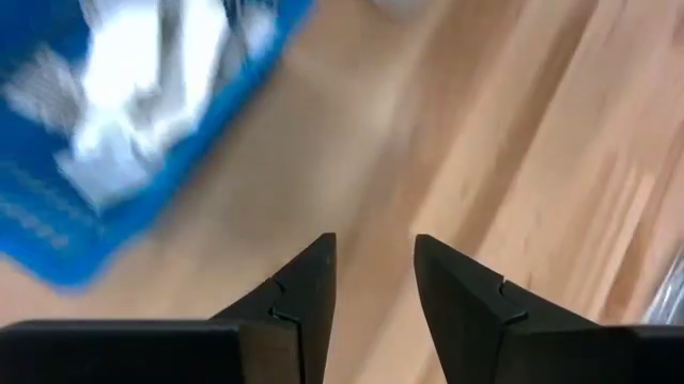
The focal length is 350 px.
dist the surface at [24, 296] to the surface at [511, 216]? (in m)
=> About 0.263 meters.
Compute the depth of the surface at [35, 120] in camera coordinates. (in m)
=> Somewhere near 0.167 meters.
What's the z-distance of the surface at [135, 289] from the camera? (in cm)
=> Depth: 17.4 centimeters.
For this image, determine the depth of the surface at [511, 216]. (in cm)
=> I'd say 20.9 centimeters.
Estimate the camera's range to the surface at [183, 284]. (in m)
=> Depth: 0.178 meters.
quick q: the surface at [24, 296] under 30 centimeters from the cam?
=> yes
